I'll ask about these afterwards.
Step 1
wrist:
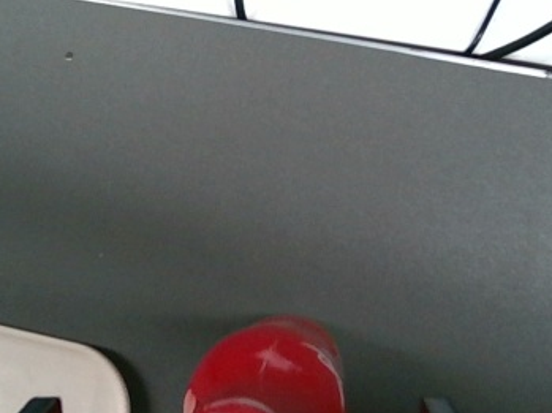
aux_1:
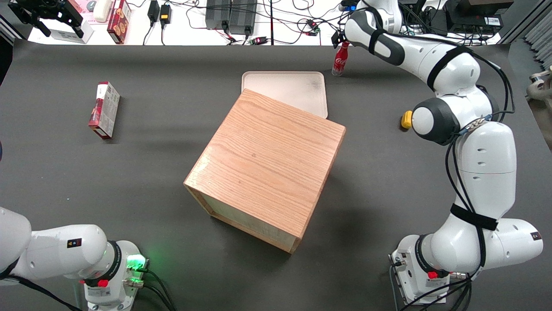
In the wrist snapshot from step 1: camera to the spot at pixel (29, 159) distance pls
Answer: about 0.325 m
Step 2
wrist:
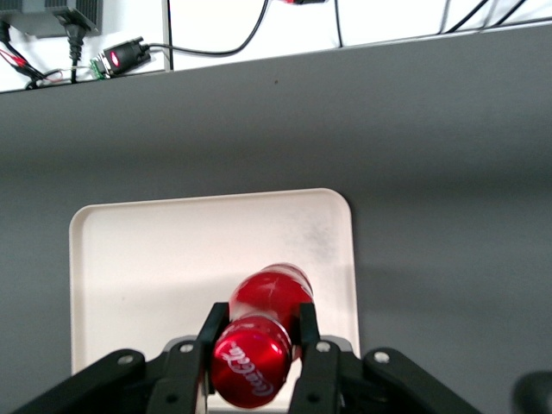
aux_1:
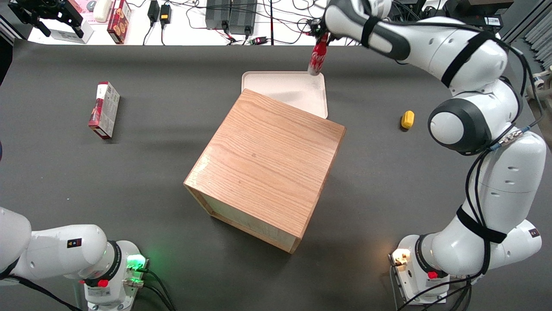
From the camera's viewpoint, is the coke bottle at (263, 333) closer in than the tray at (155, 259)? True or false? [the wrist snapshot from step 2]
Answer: true
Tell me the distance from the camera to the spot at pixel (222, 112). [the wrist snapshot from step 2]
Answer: about 0.446 m
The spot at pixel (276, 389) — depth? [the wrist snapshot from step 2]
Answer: about 0.114 m
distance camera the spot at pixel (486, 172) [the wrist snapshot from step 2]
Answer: about 0.393 m
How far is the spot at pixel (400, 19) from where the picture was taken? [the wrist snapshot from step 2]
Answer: about 0.422 m
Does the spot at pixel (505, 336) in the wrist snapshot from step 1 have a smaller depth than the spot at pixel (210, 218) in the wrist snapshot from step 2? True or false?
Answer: true
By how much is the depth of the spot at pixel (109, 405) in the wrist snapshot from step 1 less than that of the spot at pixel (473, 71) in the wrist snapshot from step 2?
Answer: 0.101 m
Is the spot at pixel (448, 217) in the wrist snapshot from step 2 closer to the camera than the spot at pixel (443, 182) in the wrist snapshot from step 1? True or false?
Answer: false
